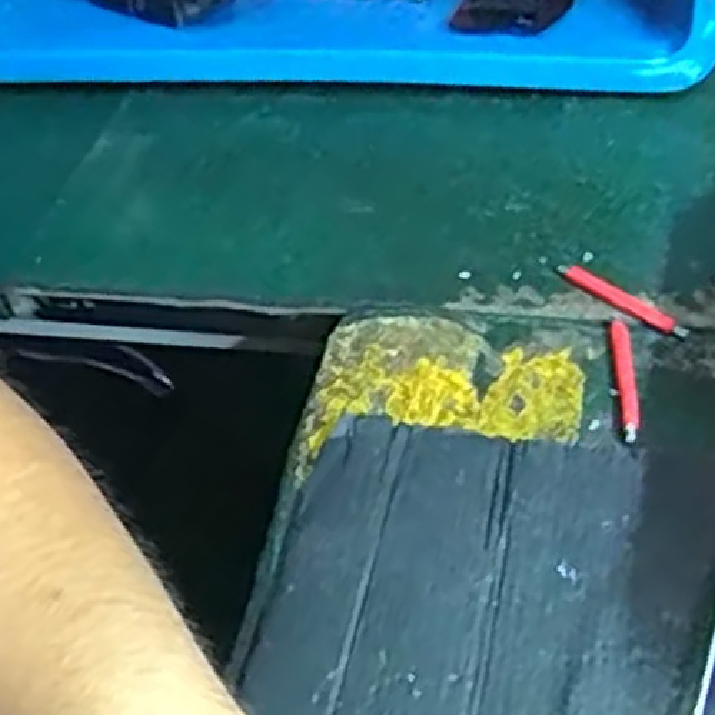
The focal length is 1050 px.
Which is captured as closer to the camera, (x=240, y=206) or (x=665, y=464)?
(x=665, y=464)

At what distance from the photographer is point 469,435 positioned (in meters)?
0.348

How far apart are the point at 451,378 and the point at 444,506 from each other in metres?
0.060

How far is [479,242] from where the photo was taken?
43.6cm

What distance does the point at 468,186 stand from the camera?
0.467 meters

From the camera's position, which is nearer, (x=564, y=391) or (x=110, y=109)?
(x=564, y=391)

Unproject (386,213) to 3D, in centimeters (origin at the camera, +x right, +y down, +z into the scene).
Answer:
(1.3, -6.1, 45.6)

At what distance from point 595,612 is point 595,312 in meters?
0.133

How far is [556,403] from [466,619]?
9.3 cm

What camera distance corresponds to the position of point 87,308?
1.464ft

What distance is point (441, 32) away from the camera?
0.526 meters

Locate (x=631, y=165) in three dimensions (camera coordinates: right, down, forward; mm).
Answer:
(119, -83, 460)

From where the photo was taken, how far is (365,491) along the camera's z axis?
1.097 feet

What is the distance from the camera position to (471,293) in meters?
0.409

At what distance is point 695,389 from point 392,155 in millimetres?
194

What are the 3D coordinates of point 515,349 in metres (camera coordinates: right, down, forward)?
(0.057, -0.003, 0.379)

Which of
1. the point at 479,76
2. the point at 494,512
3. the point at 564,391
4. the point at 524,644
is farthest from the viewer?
the point at 479,76

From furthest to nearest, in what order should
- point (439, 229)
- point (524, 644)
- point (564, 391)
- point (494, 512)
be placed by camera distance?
point (439, 229) → point (564, 391) → point (494, 512) → point (524, 644)

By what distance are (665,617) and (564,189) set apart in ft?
0.713

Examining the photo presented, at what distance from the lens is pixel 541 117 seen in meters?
0.494

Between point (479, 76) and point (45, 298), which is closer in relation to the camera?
point (45, 298)

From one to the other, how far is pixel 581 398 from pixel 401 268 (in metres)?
0.104

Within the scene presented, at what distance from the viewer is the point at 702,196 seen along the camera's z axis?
1.430 ft
